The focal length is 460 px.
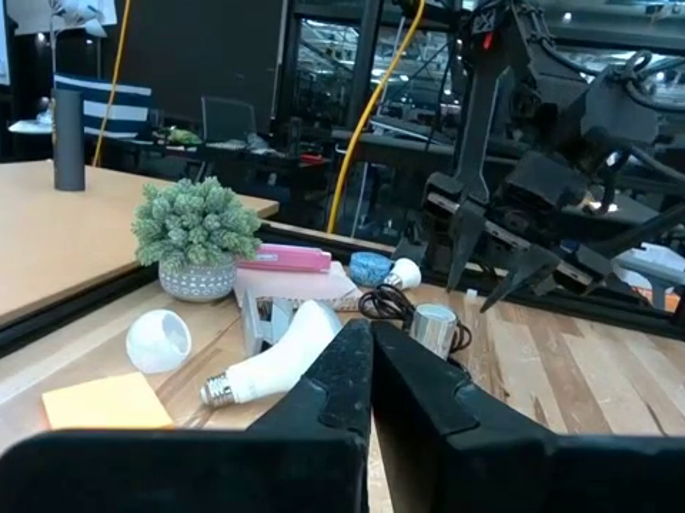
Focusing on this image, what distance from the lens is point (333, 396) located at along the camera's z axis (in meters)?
0.067

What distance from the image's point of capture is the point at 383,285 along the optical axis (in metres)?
0.643

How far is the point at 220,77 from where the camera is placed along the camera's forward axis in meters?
3.314

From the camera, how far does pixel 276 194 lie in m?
2.516

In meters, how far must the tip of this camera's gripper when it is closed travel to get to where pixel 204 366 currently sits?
0.356

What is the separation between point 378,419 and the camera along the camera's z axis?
0.093 meters

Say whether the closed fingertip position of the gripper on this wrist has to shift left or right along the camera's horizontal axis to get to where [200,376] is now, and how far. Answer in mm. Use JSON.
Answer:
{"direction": "left", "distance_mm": 133}

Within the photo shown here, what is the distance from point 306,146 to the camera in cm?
257.9

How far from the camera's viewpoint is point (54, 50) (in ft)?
10.988

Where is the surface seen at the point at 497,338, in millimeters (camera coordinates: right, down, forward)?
(194, 104, 591)

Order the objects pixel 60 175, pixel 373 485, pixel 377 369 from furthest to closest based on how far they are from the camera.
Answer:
pixel 60 175, pixel 373 485, pixel 377 369

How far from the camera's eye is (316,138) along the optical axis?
8.844 ft

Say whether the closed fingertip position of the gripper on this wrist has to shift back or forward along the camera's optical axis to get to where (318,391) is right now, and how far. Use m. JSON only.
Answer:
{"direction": "back", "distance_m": 0.041}

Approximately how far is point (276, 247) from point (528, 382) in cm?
37.8

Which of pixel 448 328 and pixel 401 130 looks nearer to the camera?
pixel 448 328

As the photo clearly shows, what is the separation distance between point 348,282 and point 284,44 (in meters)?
3.103

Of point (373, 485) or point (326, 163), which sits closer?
point (373, 485)

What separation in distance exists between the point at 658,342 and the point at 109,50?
3.872m

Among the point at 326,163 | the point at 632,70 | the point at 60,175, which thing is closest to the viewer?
the point at 632,70

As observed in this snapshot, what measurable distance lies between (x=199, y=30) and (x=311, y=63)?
0.836 metres

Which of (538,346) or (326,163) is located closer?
(538,346)

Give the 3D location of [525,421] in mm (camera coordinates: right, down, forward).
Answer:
(24, 22, 62)

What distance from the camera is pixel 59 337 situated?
1.432ft

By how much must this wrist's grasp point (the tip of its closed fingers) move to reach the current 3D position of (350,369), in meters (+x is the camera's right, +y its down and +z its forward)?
(-0.003, -0.001, -0.033)

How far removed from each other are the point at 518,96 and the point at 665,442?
1.719 ft

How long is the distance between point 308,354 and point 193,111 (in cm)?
336.2

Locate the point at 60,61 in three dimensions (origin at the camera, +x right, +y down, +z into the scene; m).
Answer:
(-2.148, -1.484, 3.389)
